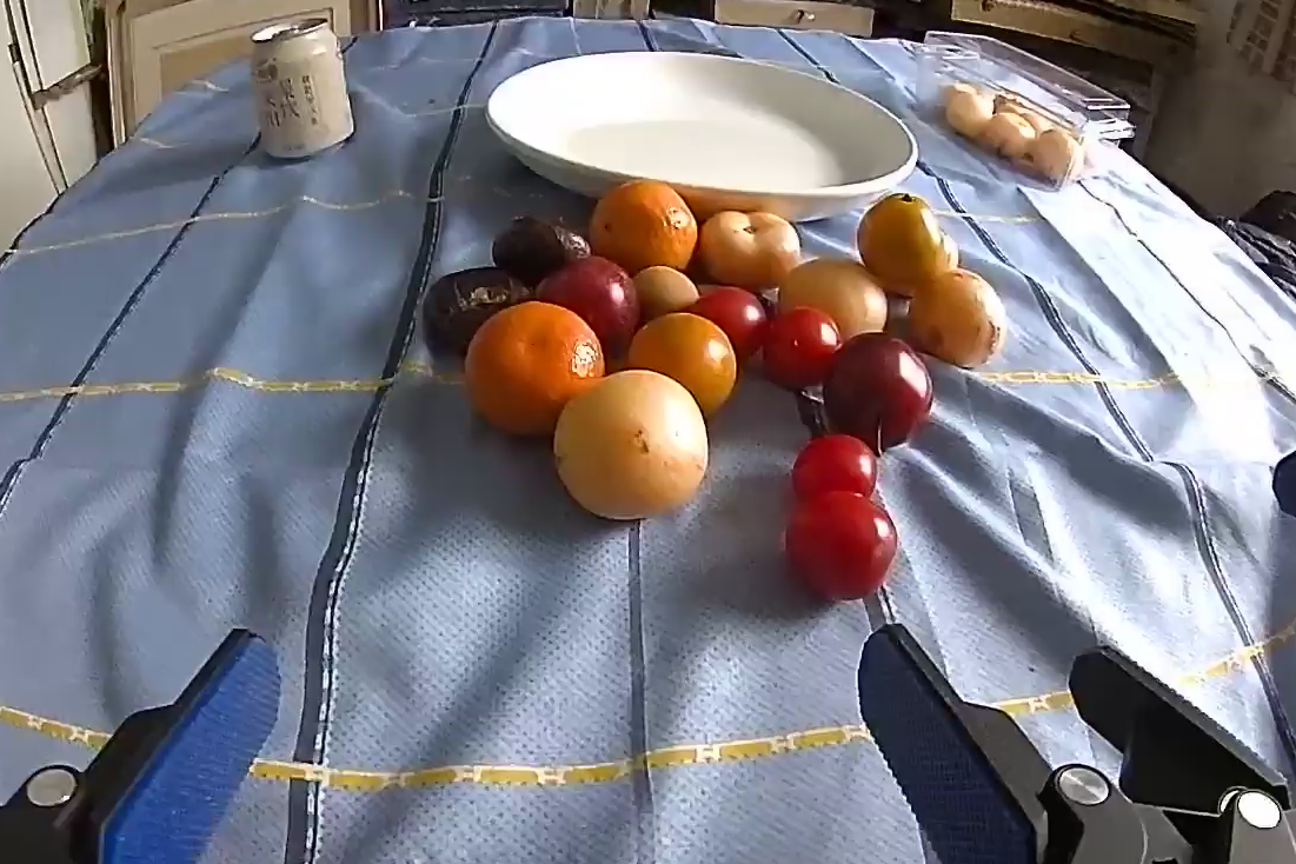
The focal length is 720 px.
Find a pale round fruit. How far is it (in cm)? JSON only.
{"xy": [630, 443], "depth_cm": 20.3}
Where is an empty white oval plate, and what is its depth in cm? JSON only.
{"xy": [702, 128], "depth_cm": 44.6}
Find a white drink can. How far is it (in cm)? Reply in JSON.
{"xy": [301, 87], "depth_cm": 40.7}
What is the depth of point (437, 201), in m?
0.38
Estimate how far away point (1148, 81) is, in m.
1.17
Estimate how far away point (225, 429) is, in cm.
25.4
